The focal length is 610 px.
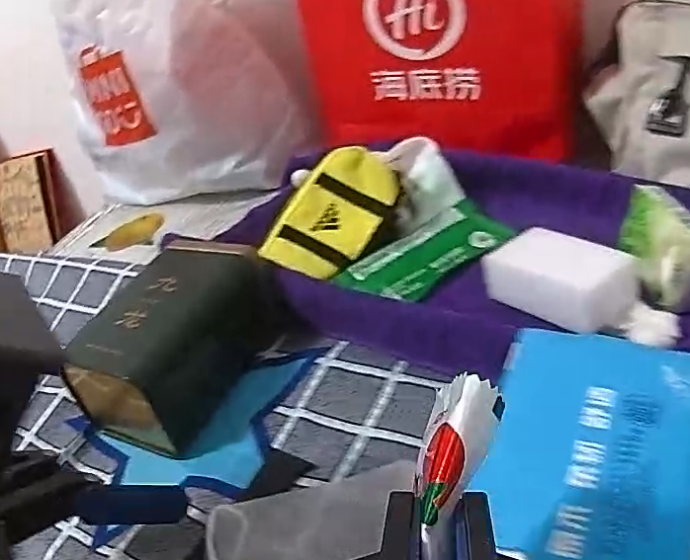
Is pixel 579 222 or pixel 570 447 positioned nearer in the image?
pixel 570 447

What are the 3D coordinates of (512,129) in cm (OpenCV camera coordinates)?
(13.4, -12.6, 47.9)

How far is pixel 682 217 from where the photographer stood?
1.041ft

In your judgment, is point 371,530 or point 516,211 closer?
point 371,530

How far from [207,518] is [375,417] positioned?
0.335ft

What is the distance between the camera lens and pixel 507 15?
426 mm

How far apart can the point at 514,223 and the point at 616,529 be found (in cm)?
30.6

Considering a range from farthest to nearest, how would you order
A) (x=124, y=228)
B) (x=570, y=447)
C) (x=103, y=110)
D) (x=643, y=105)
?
(x=124, y=228)
(x=103, y=110)
(x=643, y=105)
(x=570, y=447)

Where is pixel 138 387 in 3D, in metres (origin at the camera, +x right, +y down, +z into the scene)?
(-0.104, 0.051, 0.290)

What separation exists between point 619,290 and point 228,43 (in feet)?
1.315

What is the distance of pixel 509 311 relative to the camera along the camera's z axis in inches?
14.04

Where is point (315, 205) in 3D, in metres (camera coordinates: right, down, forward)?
(-0.021, -0.053, 0.433)

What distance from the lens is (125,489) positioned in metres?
0.247

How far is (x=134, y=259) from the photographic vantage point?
528 millimetres

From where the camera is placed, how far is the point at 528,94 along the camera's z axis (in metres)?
0.455

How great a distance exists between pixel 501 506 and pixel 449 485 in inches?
3.66

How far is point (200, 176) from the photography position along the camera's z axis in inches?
22.33

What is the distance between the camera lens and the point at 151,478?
310 mm

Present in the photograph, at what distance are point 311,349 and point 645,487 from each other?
0.745 feet

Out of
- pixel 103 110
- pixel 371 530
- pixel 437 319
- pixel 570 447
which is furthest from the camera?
pixel 103 110

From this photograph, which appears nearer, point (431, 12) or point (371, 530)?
point (371, 530)

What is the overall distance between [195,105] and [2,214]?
2.122ft

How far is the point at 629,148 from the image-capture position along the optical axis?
0.428 meters
